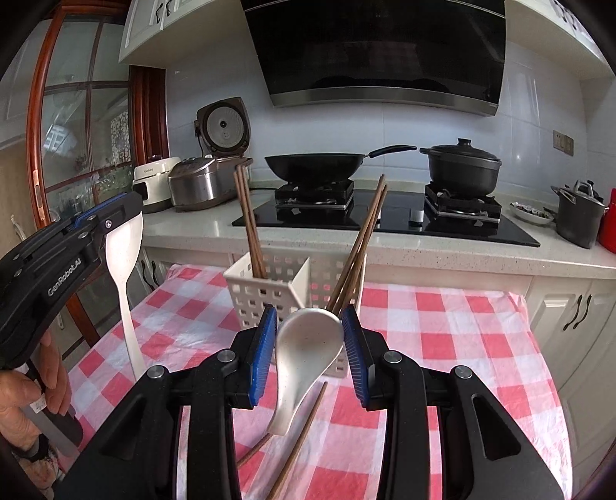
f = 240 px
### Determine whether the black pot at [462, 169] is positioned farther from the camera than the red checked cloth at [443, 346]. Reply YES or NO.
YES.

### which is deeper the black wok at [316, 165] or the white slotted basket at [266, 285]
The black wok.

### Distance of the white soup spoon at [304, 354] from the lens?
Approx. 126 millimetres.

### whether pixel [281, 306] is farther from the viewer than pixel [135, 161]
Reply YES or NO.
NO.

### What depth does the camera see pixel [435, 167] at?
Approx. 583 millimetres.

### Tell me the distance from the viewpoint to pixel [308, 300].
Approx. 313 millimetres.

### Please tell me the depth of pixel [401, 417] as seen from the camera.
Approx. 51 millimetres.

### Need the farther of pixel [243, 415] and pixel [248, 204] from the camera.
Pixel [248, 204].

